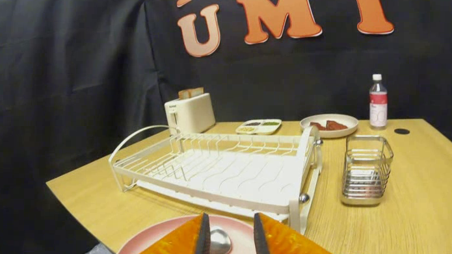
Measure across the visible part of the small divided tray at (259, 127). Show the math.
True size ≈ 15.1 cm
Edges: (238, 127), (280, 127)
Apparent size = 280 − 238 = 42 px
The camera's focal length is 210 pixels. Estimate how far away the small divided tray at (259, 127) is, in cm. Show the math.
Distance from the camera = focal length × true size ÷ apparent size = 210 × 15.1 ÷ 42 = 75.5 cm
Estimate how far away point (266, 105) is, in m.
0.922
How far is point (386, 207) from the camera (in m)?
0.224
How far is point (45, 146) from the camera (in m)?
0.717
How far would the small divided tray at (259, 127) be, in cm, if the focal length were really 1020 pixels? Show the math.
Distance from the camera = focal length × true size ÷ apparent size = 1020 × 15.1 ÷ 42 = 366.7 cm
